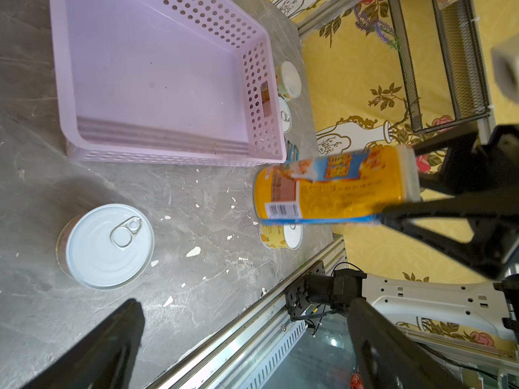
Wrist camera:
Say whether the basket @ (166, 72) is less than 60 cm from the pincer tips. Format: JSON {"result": true}
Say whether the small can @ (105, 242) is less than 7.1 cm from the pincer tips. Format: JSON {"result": false}
